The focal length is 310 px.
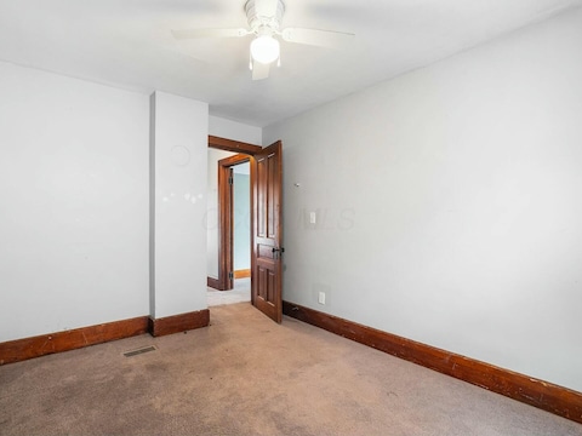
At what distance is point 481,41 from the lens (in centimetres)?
234

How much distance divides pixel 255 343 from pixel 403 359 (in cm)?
135

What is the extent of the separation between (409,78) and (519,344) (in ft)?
7.33

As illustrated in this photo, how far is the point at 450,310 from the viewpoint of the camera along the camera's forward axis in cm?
252

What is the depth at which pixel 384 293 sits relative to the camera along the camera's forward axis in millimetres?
2957

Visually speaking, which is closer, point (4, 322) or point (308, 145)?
point (4, 322)

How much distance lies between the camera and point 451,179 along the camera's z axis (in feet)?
8.27

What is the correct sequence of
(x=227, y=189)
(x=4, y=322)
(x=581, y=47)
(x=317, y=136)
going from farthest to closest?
1. (x=227, y=189)
2. (x=317, y=136)
3. (x=4, y=322)
4. (x=581, y=47)

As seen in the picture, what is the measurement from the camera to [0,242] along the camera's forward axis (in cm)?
244

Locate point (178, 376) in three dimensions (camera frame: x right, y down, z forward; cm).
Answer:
(-87, 121, 234)

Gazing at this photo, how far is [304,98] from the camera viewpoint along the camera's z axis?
133 inches

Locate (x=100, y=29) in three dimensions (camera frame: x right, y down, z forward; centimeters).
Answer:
(-132, -130, 208)

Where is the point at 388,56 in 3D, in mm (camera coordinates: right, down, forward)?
(768, -1286, 2501)

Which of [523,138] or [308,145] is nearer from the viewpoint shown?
[523,138]

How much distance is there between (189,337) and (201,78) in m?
2.54

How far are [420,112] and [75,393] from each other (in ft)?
11.1

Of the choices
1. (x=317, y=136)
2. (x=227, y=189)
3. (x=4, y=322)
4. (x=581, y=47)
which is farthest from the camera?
(x=227, y=189)

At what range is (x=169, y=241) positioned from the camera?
10.6ft

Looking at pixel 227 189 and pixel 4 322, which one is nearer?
pixel 4 322

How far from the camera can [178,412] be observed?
1.90 meters

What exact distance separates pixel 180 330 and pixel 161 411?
1.41m

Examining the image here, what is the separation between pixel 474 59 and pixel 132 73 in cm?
282

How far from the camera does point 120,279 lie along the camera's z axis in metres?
3.06
